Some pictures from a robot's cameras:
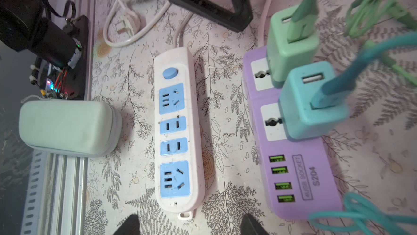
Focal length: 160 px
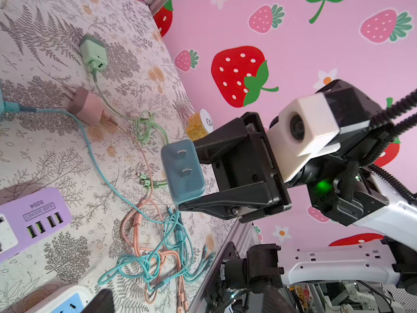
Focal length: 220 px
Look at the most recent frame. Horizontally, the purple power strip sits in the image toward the left.
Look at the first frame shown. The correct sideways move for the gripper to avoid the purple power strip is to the left.
